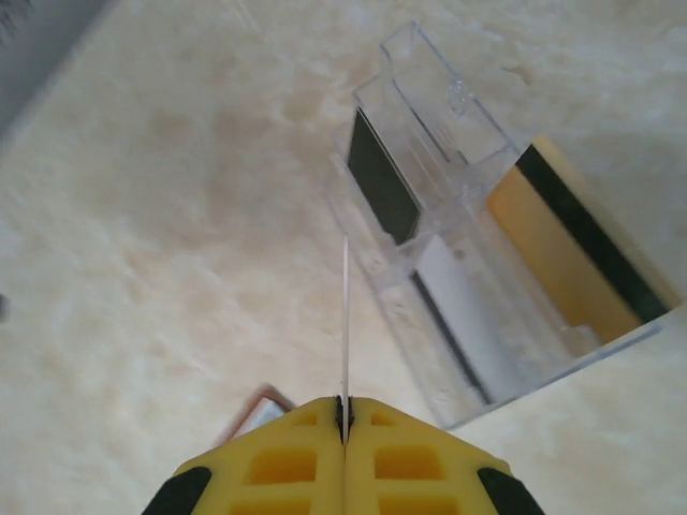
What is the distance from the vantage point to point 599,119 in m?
0.286

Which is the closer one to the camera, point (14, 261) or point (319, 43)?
point (319, 43)

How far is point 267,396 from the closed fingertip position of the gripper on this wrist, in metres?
0.218

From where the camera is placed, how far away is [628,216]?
26.1 cm

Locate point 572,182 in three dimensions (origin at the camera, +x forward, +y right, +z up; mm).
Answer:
(171, 94, 32)

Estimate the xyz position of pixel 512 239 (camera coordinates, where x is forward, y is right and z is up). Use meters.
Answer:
(0.202, 0.081, 0.011)

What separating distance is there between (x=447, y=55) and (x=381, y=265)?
0.186 meters

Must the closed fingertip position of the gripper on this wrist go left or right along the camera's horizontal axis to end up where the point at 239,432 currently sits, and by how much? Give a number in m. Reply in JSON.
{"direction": "left", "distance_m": 0.073}

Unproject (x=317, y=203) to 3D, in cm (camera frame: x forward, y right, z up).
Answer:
(33.5, -2.1, 4.7)

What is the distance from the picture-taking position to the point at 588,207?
167 millimetres

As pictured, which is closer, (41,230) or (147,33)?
(41,230)

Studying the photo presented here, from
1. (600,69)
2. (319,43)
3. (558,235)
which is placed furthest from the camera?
(319,43)

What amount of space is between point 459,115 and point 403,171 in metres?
0.117

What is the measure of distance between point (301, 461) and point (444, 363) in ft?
0.692

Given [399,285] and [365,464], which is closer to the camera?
[365,464]

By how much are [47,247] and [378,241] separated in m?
0.339

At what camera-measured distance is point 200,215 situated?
0.369 m

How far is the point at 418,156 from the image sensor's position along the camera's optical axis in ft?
0.774

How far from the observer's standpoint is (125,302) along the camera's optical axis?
36.3 cm

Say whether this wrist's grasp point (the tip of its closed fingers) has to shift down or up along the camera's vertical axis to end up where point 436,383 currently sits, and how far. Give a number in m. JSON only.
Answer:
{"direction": "down", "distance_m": 0.041}

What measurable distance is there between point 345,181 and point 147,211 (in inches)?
7.56

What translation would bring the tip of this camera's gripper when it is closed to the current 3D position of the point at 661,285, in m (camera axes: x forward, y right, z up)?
(0.056, 0.113, 0.027)

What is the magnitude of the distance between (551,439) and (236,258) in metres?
0.252

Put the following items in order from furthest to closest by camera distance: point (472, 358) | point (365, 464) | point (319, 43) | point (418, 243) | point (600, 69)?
point (319, 43)
point (600, 69)
point (418, 243)
point (472, 358)
point (365, 464)

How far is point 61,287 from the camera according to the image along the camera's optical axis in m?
0.393

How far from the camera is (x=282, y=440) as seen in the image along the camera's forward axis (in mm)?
72

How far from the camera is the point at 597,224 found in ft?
0.540
